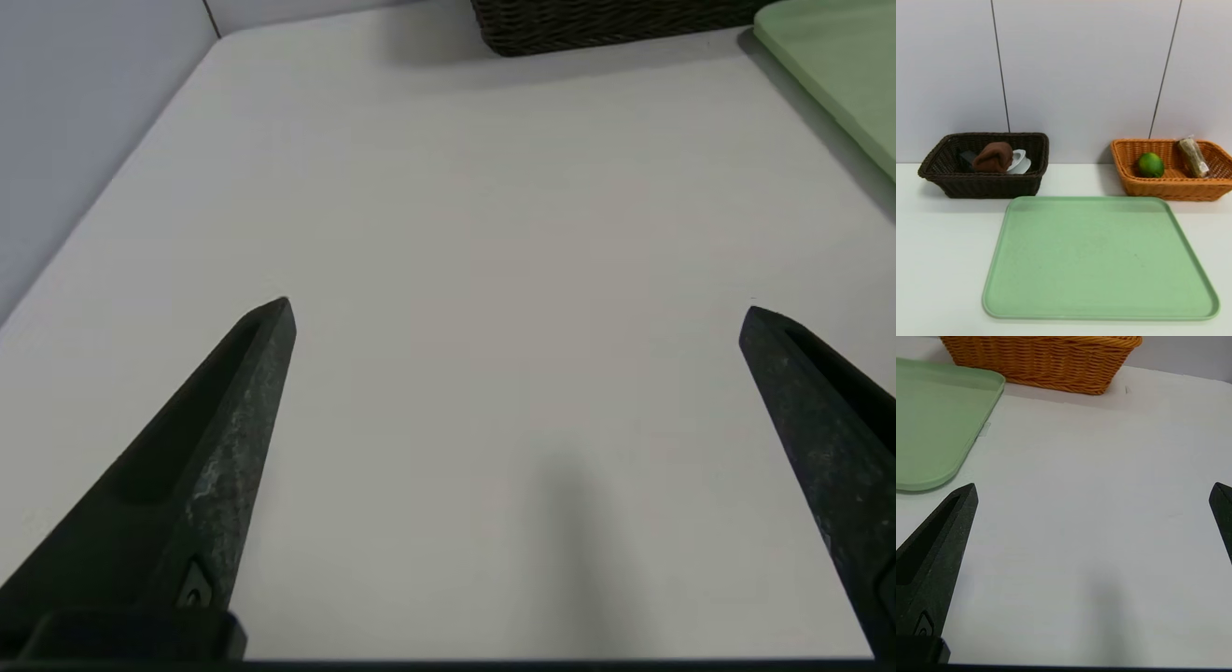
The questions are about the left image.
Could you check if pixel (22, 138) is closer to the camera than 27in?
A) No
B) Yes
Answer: B
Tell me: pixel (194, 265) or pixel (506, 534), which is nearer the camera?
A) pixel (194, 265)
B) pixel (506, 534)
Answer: B
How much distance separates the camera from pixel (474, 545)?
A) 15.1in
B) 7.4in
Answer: B
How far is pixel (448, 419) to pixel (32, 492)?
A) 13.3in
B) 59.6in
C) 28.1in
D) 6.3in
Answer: D
